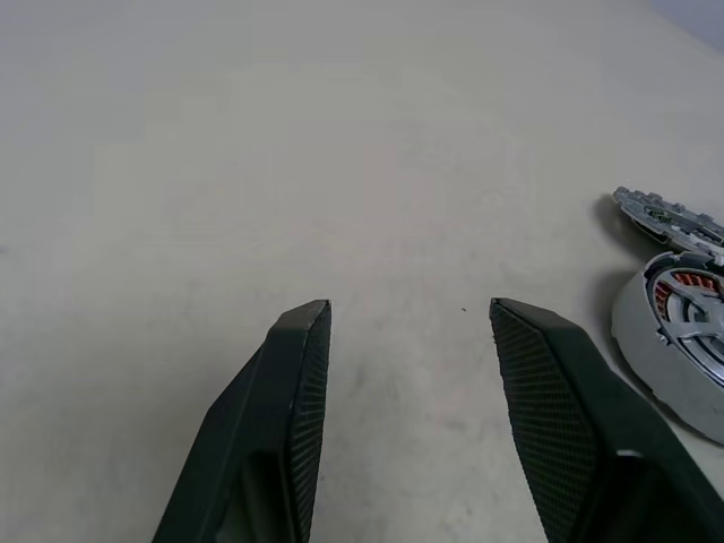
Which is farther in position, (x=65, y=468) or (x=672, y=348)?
(x=672, y=348)

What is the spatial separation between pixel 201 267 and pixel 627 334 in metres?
0.162

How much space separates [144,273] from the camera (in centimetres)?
15.4

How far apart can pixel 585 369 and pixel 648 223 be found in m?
0.166

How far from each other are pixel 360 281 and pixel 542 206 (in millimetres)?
113

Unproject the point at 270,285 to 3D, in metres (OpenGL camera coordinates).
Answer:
(-0.033, -0.005, -0.163)

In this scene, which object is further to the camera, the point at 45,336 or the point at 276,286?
the point at 276,286

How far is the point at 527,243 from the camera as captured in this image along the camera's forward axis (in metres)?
0.206

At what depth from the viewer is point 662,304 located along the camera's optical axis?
0.555ft

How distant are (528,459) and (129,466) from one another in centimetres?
9.8

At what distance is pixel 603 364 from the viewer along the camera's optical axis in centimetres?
6.9

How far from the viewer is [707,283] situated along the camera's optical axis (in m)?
0.177

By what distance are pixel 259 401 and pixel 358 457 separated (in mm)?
74

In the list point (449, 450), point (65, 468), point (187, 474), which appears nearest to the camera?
point (187, 474)

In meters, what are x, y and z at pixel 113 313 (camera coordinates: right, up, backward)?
(-0.080, -0.013, -0.142)

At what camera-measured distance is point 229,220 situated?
0.177m

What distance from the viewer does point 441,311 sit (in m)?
0.172

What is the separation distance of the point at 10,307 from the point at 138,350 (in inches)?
1.64

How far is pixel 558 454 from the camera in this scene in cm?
6.9

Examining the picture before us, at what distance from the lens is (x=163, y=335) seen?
14.2 centimetres

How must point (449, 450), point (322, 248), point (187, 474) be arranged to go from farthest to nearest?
point (322, 248), point (449, 450), point (187, 474)

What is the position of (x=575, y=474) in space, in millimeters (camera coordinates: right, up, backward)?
(31, -29, -64)

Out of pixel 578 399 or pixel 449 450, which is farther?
pixel 449 450
